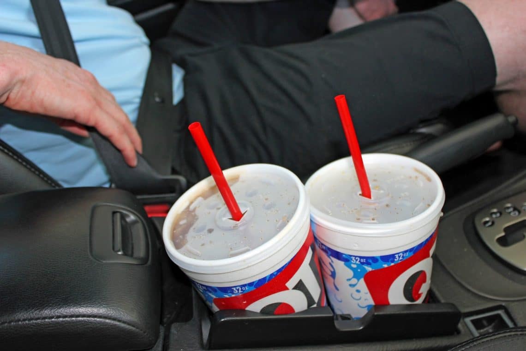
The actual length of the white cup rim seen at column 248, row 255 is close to 0.114 m.
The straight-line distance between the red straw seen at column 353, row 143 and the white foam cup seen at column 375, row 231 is 0.076 m.
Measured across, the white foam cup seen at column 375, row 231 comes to 0.104 m.
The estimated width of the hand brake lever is 0.032 m.
